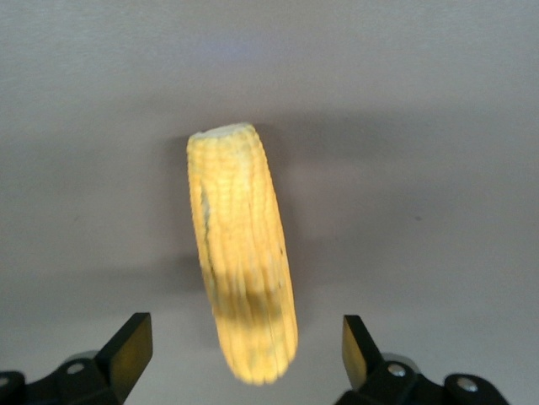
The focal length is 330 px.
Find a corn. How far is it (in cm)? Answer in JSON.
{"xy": [237, 219], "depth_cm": 16.4}
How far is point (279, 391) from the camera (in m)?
0.263
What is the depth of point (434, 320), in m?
0.259
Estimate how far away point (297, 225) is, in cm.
21.4
